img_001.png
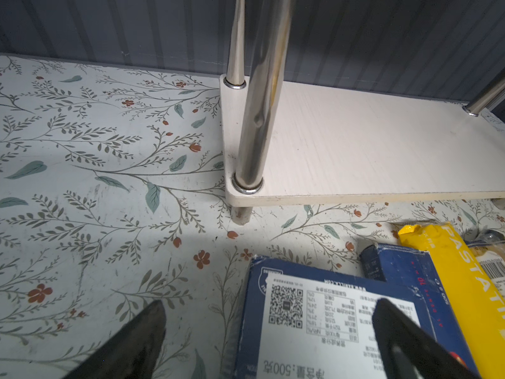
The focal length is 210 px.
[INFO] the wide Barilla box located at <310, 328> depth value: 13 cm
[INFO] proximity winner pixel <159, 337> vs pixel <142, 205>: Pixel <159, 337>
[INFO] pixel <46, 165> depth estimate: 26 cm
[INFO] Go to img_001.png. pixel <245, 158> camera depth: 17 cm
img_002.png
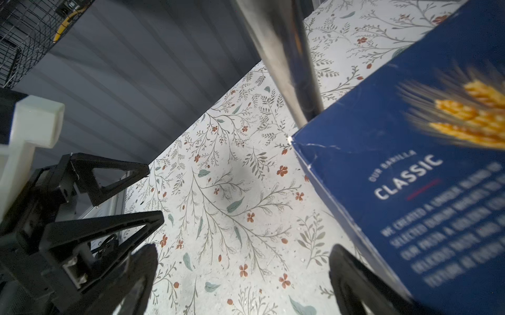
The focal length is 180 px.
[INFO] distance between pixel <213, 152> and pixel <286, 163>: 17 cm
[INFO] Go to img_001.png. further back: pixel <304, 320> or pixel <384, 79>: Pixel <384, 79>
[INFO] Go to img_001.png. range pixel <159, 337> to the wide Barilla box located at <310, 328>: 9 cm
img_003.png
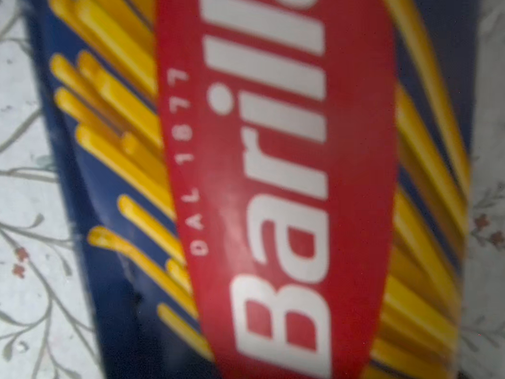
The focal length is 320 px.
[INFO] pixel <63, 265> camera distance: 10 cm
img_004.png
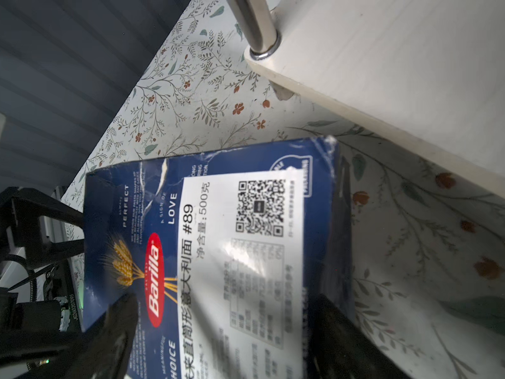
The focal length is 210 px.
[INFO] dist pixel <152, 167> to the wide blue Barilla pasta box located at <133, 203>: 3 cm
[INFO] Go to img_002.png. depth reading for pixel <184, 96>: 49 cm
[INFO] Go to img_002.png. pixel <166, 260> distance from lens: 30 cm
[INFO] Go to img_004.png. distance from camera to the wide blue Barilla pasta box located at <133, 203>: 13 cm
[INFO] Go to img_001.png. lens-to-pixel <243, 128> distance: 15 cm
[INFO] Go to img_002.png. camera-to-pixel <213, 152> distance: 37 cm
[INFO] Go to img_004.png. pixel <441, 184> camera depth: 18 cm
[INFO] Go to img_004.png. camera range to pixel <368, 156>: 20 cm
